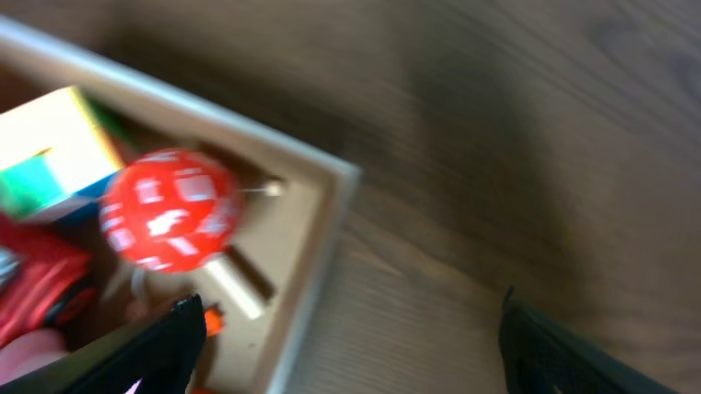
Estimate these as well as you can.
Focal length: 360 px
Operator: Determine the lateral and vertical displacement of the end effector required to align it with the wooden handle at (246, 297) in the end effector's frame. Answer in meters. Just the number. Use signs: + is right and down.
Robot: [-0.065, 0.083]
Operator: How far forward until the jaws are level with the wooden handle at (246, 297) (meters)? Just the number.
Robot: 0.108
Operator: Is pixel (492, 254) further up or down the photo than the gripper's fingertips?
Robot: up
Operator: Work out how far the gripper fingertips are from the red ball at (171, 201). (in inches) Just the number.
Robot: 4.0
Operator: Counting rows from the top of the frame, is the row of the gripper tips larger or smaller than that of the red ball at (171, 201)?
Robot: larger
